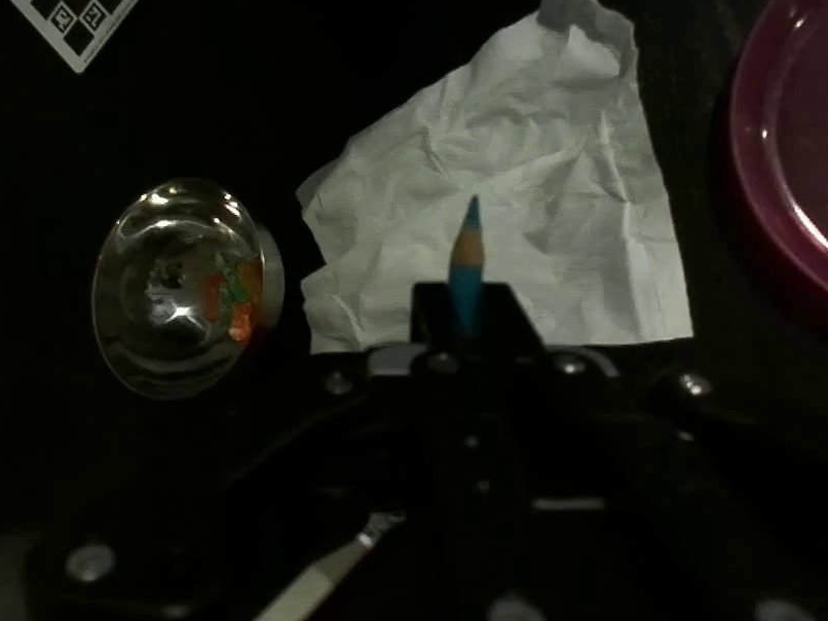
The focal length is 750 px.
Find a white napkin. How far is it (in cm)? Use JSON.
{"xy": [524, 134], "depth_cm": 38.1}
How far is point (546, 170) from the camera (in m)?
0.364
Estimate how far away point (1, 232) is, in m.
0.583
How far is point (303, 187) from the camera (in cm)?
43.9
